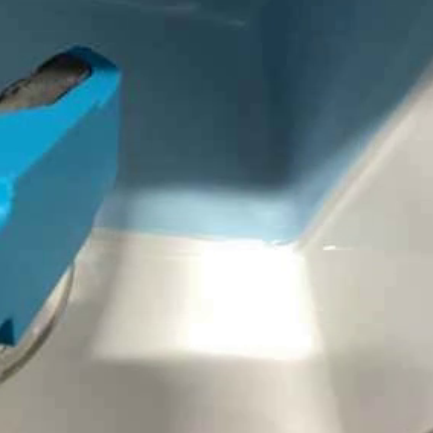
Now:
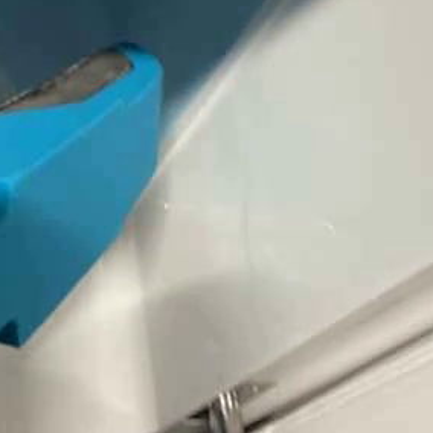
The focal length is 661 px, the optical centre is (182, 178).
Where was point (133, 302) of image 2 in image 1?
[313, 346]
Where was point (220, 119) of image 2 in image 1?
[395, 166]
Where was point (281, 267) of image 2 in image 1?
out of view
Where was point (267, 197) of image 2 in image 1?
out of view
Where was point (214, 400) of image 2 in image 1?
out of view
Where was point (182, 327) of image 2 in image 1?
[368, 370]
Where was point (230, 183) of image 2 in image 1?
[412, 227]
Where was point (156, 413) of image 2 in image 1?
out of view
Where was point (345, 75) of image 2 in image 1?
out of view
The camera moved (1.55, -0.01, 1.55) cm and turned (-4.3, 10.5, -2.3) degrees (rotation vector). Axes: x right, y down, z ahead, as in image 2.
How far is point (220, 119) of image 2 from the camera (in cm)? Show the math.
Match in image 1: (395, 166)
Lens distortion: small
With the camera's turn undone = (395, 166) rotated by (4.3, -10.5, 2.3) degrees = (269, 123)
Parallax in x = 269 - 220 = 49 px
Pixels from centre = 269 - 182 = 87 px
Depth = (focal length * move right - pixels from centre * move ahead) / parallax = (661 * 1.55 - 87 * 1.55) / 49 = (1024.55 - 134.85) / 49 = 889.7 / 49 = 18.2 cm
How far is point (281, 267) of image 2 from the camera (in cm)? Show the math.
Match in image 1: out of view, so can't triangulate
Estimated depth ~ 15.1 cm
